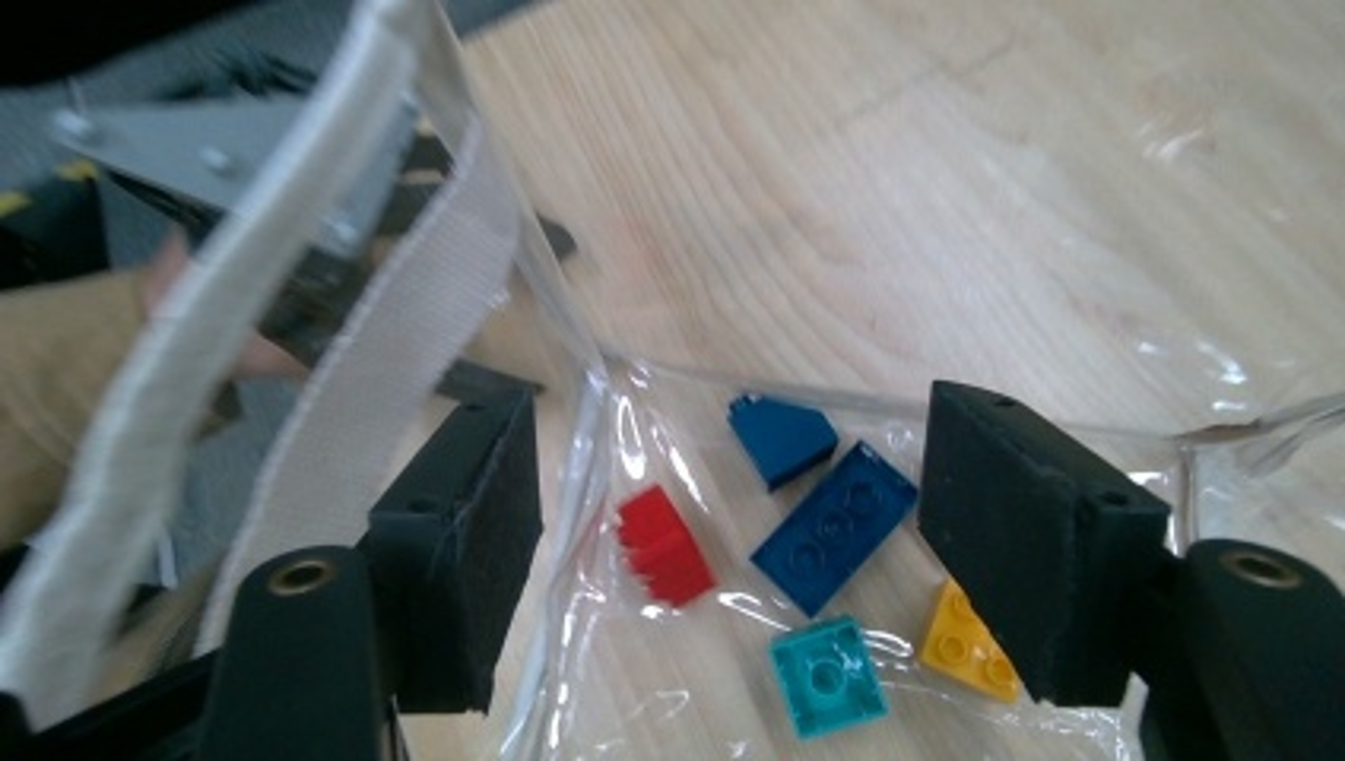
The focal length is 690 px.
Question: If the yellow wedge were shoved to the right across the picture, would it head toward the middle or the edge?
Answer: the edge

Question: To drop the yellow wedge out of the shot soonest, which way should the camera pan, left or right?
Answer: left

